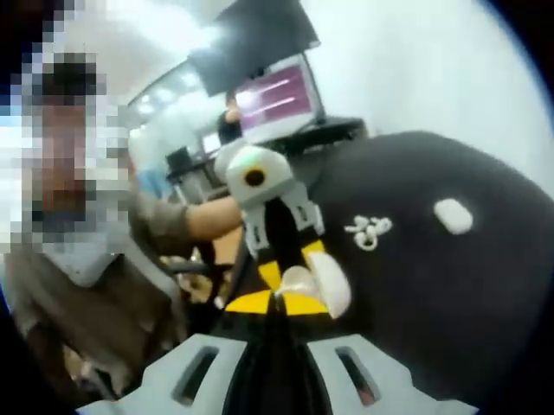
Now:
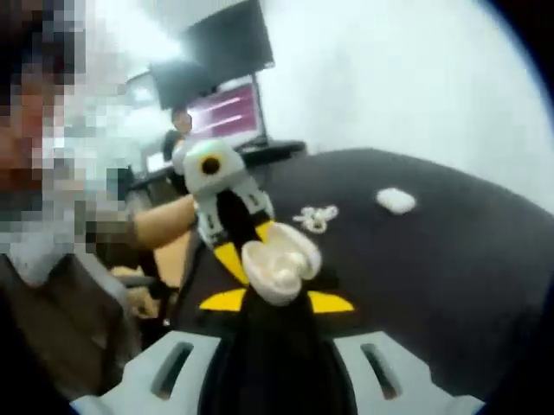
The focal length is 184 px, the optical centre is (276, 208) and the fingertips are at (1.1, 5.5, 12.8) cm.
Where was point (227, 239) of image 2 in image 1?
[272, 256]
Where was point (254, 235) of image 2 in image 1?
[299, 257]
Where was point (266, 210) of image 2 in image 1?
[315, 226]
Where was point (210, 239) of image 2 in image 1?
[256, 253]
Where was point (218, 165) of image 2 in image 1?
[263, 177]
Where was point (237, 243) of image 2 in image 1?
[282, 263]
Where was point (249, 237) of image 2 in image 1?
[294, 260]
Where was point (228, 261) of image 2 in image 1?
[270, 278]
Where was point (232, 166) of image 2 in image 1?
[278, 176]
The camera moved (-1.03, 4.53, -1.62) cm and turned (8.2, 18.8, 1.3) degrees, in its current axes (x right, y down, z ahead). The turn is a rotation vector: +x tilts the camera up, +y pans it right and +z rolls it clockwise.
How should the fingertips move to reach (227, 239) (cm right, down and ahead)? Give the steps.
Same point in image 1: (272, 256)
Lens distortion: small
With the camera's turn undone = (272, 256) rotated by (-8.2, -18.8, -1.3) degrees = (208, 291)
Shift in y = 291 − 239 = 52 px
Pixels from centre = 291 − 208 = 83 px
Depth = (focal length × move down − pixels from centre × move ahead) ÷ shift = (184 × 4.53 − 83 × (-1.62)) ÷ 52 = (833.52 − (-134.46)) ÷ 52 = 967.98 ÷ 52 = 18.6 cm
Right of the camera ≈ -5.2 cm
Down from the camera ≈ 3.2 cm
Offset = (right, down, depth) − fingertips = (-5.2, 3.2, 18.6) − (1.1, 5.5, 12.8) = (-6.3, -2.3, 5.8) cm
Is that point where the fingertips would close? no
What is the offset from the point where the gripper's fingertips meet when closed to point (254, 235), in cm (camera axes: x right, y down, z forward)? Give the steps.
Same point in image 1: (299, 257)
Lens distortion: small
With the camera's turn undone = (299, 257) rotated by (-8.2, -18.8, -1.3) degrees = (239, 288)
Shift in y = 288 − 235 = 53 px
Pixels from centre = 288 − 208 = 80 px
Depth = (focal length × move down − pixels from centre × move ahead) ÷ shift = (184 × 4.53 − 80 × (-1.62)) ÷ 53 = (833.52 − (-129.6)) ÷ 53 = 963.12 ÷ 53 = 18.2 cm
Right of the camera = (x − centre x) × depth ÷ focal length = (254 − 276) × 18.2 ÷ 184 = -2.2 cm
Down from the camera = (y − centre y) × depth ÷ focal length = (235 − 208) × 18.2 ÷ 184 = 2.7 cm
Offset = (right, down, depth) − fingertips = (-2.2, 2.7, 18.2) − (1.1, 5.5, 12.8) = (-3.3, -2.8, 5.4) cm
Is that point where the fingertips would close? no
